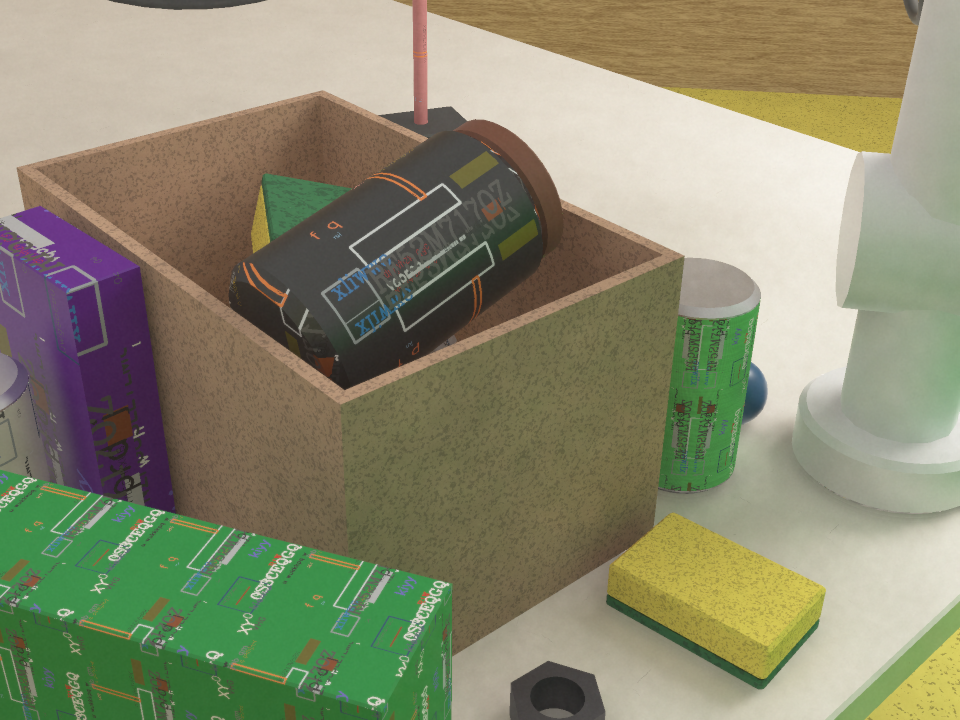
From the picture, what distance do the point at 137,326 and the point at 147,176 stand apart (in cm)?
16.0

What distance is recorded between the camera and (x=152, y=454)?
2.013 ft

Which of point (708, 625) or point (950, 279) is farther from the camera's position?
point (950, 279)

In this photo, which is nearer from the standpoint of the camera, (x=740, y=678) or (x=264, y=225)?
(x=740, y=678)

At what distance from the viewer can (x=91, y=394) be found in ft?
1.879

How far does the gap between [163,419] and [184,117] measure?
65.6cm

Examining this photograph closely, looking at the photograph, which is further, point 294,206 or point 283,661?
point 294,206

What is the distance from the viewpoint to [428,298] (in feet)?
1.747

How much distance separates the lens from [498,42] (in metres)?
1.426

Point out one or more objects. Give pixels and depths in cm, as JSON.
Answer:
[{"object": "jar", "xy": [404, 255], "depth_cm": 52.6}, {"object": "box", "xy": [84, 358], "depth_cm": 56.2}]

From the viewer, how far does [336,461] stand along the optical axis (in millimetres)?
486

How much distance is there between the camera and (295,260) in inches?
20.29

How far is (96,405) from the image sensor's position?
1.894 feet

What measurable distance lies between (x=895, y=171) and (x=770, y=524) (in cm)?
20.2

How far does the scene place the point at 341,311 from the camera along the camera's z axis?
0.509 meters

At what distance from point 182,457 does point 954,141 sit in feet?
1.348

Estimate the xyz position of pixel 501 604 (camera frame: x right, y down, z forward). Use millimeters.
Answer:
(11, 120, 598)

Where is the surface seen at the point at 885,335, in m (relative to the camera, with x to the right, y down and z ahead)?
(0.220, -0.013, 0.663)
